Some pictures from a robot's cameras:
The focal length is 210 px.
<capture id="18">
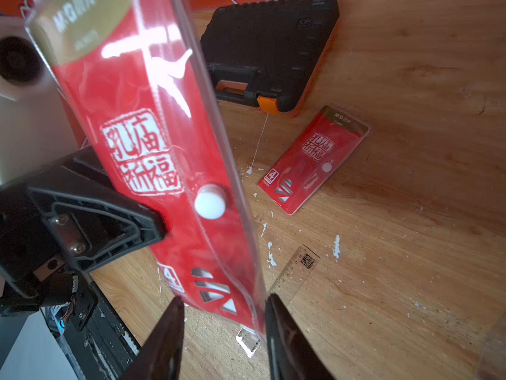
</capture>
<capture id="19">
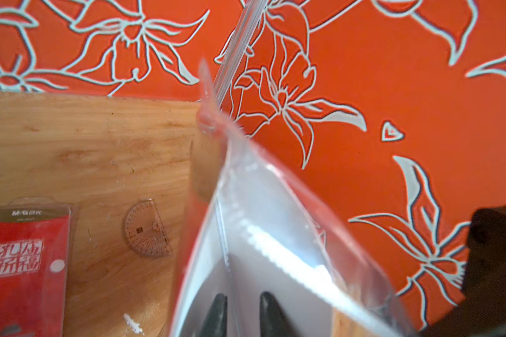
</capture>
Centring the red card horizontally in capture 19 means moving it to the right.
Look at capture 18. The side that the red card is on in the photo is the right.
